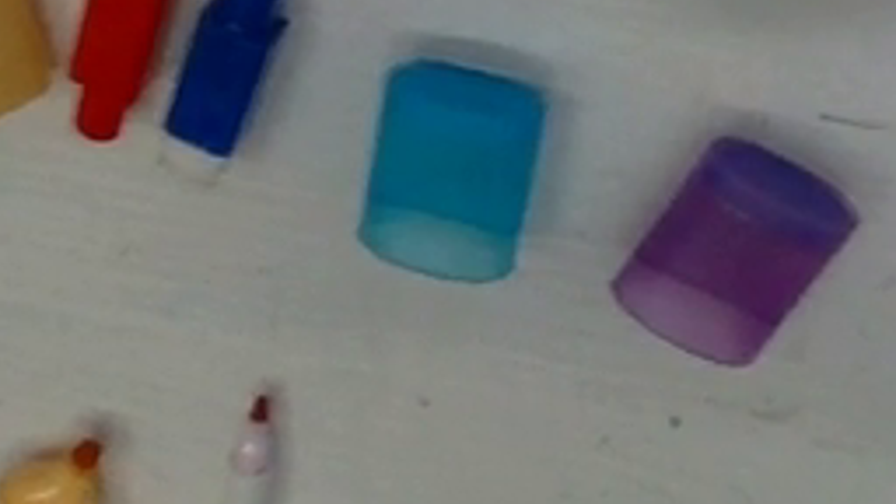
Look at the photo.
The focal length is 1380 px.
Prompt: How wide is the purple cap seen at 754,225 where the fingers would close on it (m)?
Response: Approximately 0.024 meters.

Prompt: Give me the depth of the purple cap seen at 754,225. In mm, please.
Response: Approximately 206 millimeters.

